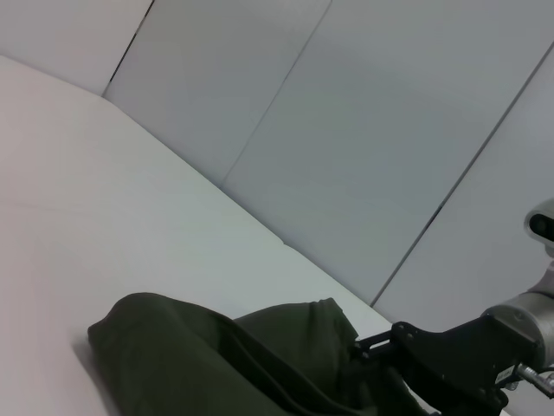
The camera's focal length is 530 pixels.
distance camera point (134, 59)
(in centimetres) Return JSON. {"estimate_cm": 117.3}
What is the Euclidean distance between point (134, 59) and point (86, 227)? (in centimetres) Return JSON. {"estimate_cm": 75.9}
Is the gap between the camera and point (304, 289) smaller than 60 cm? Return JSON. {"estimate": false}
